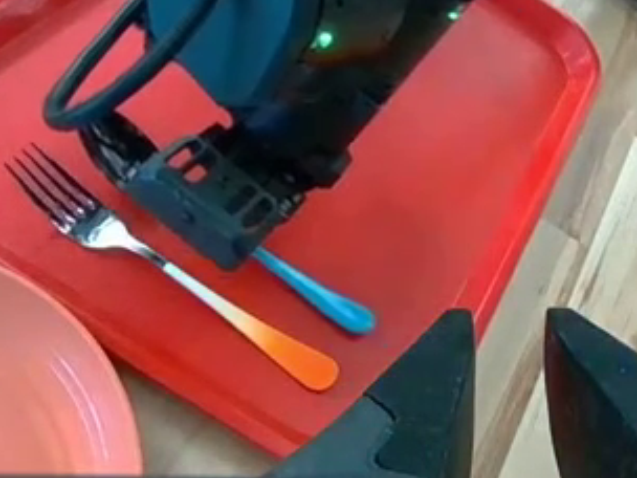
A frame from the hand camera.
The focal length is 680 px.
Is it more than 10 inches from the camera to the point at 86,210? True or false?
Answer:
True
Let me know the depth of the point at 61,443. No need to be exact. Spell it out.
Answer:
Thirteen inches
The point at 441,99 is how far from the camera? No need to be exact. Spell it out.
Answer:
Twenty inches
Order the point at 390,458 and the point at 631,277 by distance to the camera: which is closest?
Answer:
The point at 390,458
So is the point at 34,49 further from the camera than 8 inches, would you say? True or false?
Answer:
True
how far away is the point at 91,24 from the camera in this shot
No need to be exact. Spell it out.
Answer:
Eighteen inches
